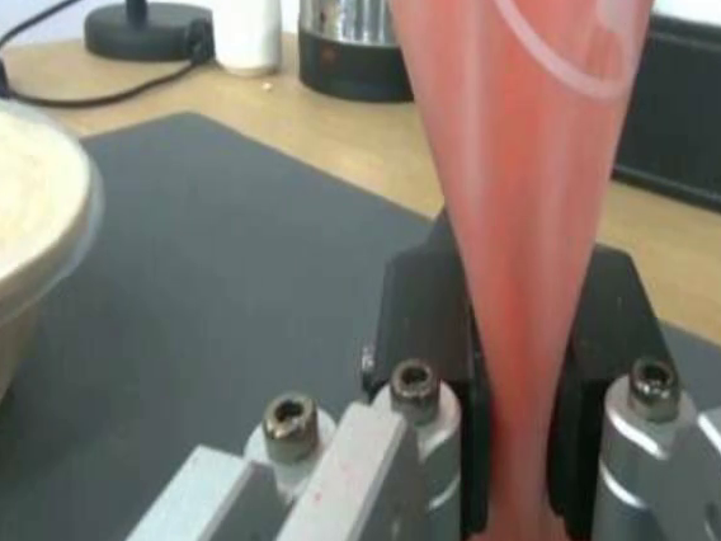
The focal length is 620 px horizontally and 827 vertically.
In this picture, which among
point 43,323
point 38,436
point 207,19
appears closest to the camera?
point 38,436

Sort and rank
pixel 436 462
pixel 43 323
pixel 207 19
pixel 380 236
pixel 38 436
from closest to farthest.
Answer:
pixel 436 462 → pixel 38 436 → pixel 43 323 → pixel 380 236 → pixel 207 19

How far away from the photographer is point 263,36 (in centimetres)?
64.1

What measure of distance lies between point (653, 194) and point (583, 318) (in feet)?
1.296

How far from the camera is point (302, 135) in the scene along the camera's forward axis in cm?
52.1

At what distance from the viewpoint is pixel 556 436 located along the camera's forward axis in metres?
0.101

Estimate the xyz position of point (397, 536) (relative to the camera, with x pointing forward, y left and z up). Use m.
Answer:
(0.080, -0.005, -0.026)

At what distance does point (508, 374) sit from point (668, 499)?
0.027m

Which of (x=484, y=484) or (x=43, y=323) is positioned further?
(x=43, y=323)

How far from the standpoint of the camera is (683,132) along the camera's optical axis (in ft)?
1.392

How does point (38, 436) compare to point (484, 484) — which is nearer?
point (484, 484)

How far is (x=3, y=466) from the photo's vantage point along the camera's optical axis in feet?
0.795

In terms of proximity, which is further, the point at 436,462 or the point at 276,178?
the point at 276,178

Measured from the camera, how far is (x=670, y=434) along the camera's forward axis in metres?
0.083

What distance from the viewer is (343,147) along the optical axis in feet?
1.650

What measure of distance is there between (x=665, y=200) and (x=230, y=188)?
0.317m

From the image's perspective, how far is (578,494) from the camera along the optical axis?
3.88 inches

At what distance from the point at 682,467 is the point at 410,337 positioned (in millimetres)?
45

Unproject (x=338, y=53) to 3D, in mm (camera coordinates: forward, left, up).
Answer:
(593, 19, 156)

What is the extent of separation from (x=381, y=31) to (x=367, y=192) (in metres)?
0.198

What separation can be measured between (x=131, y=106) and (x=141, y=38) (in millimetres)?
144

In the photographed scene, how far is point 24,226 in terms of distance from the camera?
0.852 feet

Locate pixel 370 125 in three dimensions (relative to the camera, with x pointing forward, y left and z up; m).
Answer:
(0.551, -0.010, 0.098)
